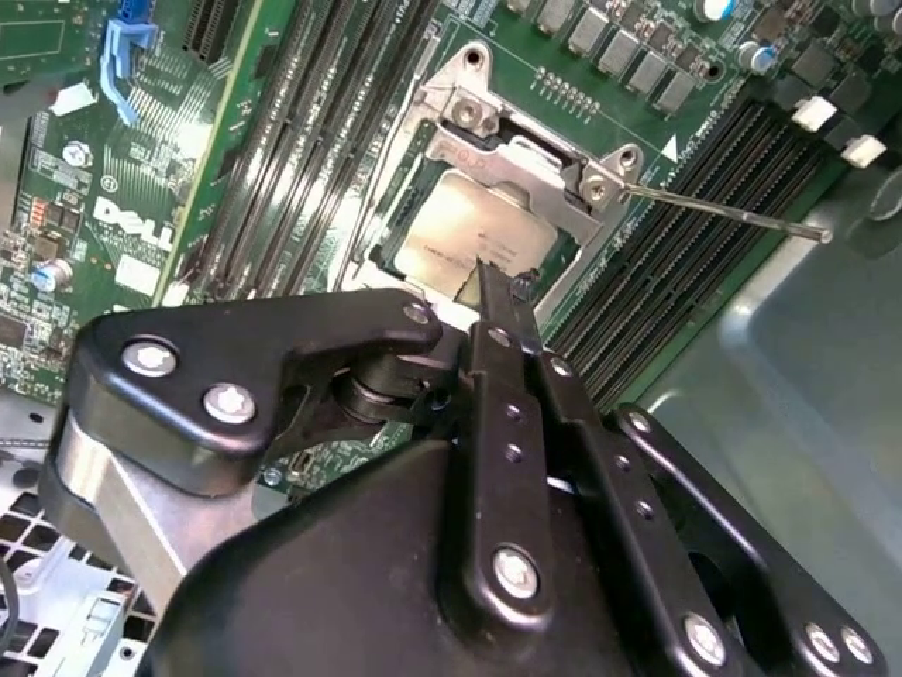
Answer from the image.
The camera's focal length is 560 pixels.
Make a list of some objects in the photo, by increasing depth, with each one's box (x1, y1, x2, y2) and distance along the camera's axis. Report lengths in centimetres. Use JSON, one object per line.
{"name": "blue plastic clip", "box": [100, 18, 158, 126], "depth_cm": 14.1}
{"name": "white plastic connector", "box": [792, 96, 837, 133], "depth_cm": 14.8}
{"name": "cylindrical capacitor", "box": [737, 41, 777, 75], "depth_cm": 15.1}
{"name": "white plastic connector", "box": [841, 134, 886, 169], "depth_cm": 15.3}
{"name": "green computer motherboard", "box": [0, 0, 902, 409], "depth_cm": 17.0}
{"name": "cylindrical capacitor", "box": [31, 258, 73, 293], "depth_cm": 18.3}
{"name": "black expansion card slot", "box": [551, 90, 824, 410], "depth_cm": 18.9}

